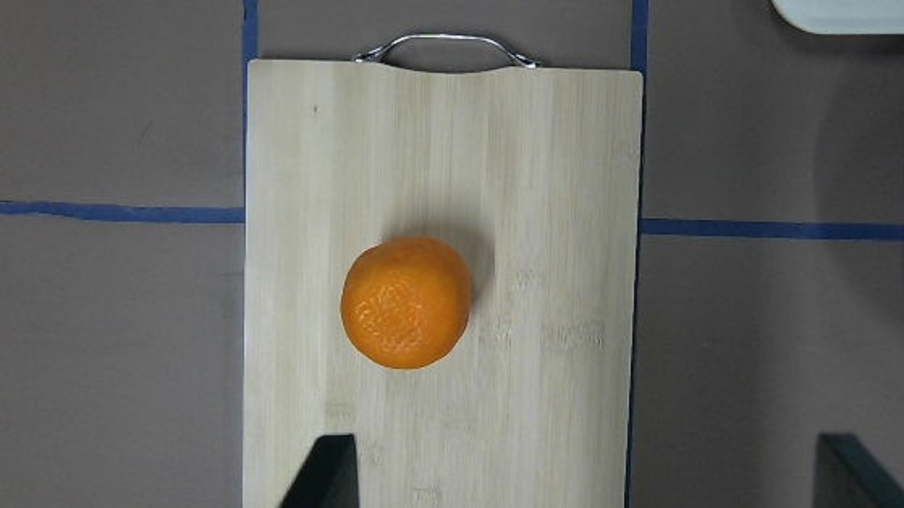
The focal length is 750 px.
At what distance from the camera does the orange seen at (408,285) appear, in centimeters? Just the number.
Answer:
39.5
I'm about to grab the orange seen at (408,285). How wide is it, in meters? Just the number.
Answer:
0.068
